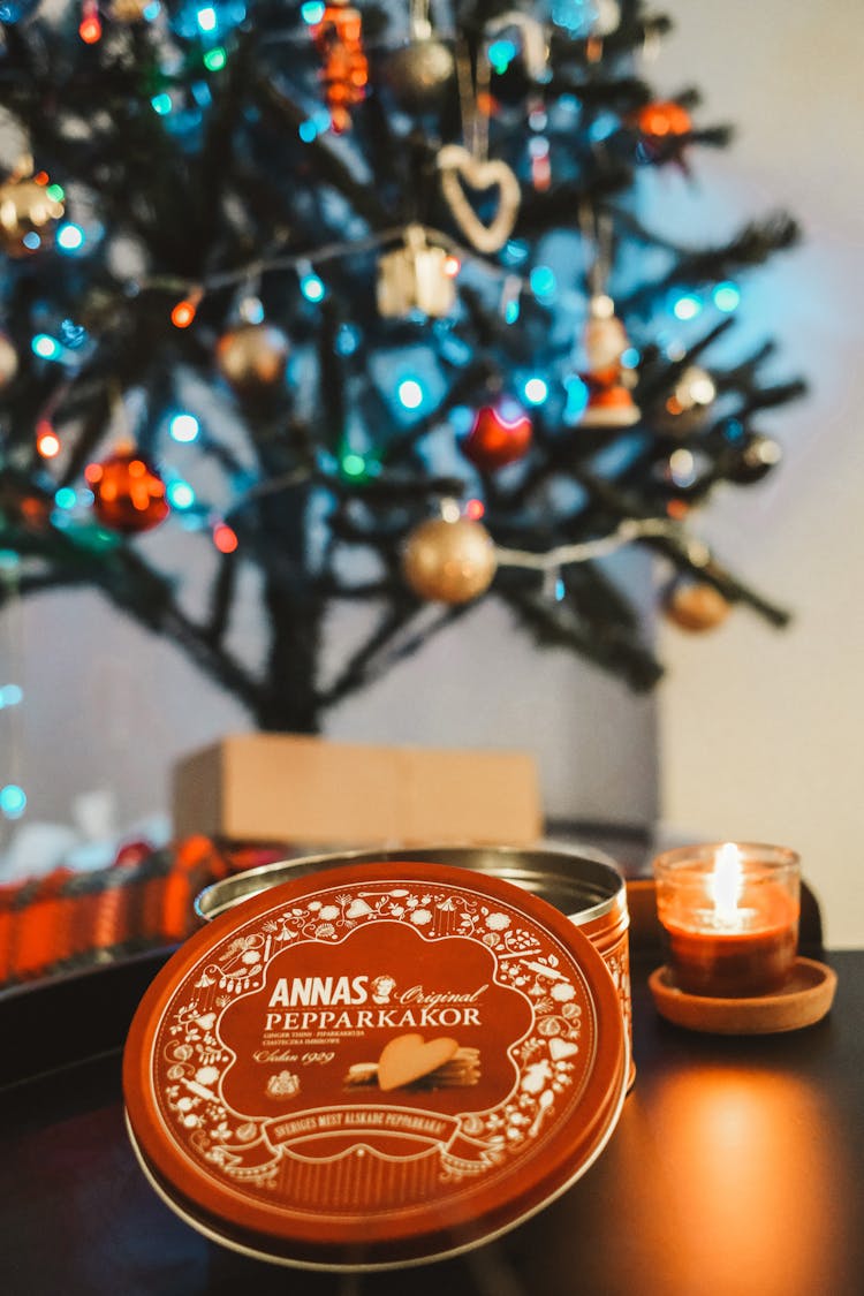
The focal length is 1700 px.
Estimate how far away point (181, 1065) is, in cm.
75.7
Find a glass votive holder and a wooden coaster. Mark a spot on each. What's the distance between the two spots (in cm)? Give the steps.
Glass votive holder: pixel (729, 916), depth: about 89.0 cm
Wooden coaster: pixel (751, 1012), depth: about 85.8 cm
Difference across the image: about 4.3 cm
Depth difference = 89.0 - 85.8 = 3.2 cm
Distance = sqrt(difference across the image^2 + depth difference^2) = sqrt(4.3^2 + 3.2^2) = 5.4 cm
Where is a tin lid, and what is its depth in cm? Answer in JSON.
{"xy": [376, 1067], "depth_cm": 75.1}
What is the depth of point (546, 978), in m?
0.771
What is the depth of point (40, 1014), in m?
0.856
